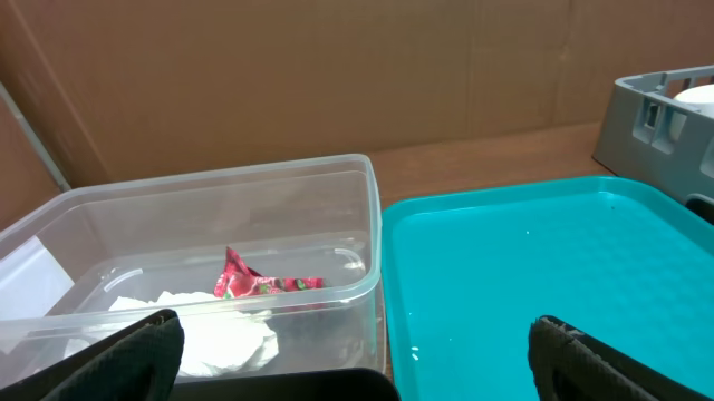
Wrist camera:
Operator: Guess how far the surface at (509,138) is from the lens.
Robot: Maybe 59 centimetres.
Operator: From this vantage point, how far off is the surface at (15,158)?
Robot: Estimated at 60 centimetres.
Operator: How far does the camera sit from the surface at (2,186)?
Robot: Somewhere near 58 centimetres.
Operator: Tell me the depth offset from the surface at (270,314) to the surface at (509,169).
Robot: 30 centimetres, approximately.
